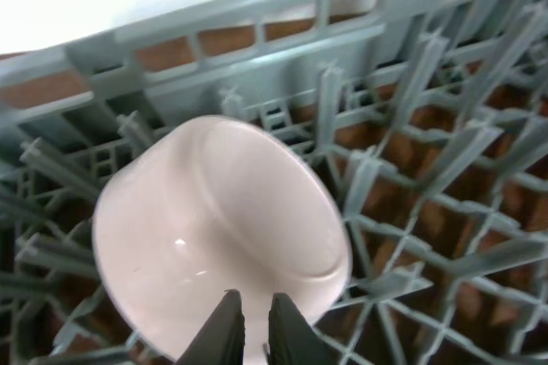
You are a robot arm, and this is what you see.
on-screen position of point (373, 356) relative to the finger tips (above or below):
below
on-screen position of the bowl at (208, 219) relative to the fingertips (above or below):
above
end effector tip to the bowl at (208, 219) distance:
5 cm
